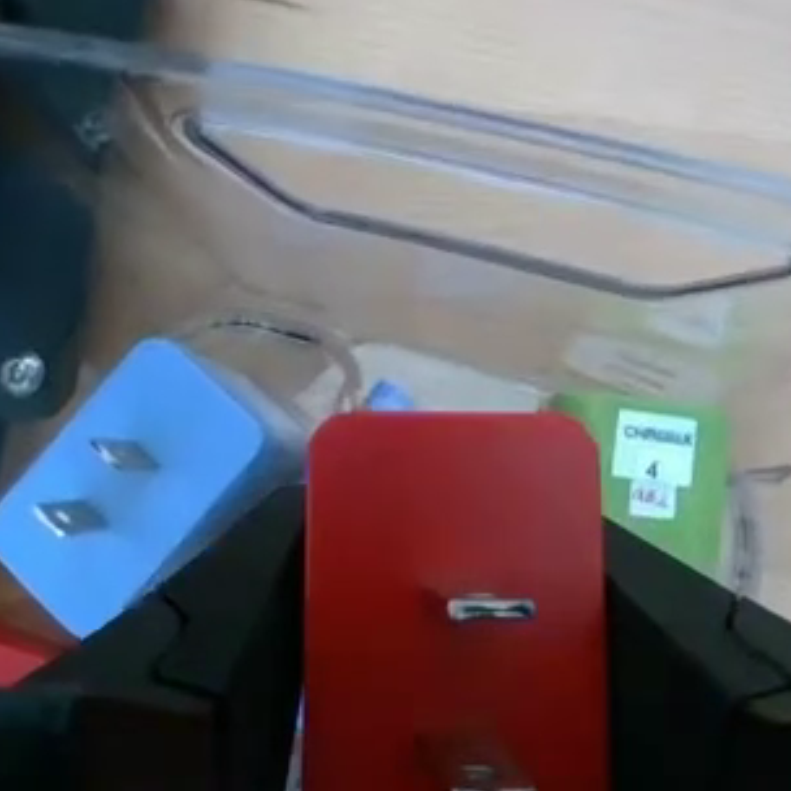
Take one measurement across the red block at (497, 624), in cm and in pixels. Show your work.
Real size: about 2.8 cm
Edge pixels: (303, 624), (604, 624)
Apparent size = 604 - 303 = 301 px
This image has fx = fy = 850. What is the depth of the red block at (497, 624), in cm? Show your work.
Depth = focal length * real size / apparent size = 850 * 2.8 / 301 = 7.9 cm
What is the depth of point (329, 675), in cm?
7.8
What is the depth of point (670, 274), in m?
0.187
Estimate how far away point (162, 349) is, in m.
0.141
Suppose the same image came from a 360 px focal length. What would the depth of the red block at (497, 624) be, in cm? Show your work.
Depth = focal length * real size / apparent size = 360 * 2.8 / 301 = 3.3 cm
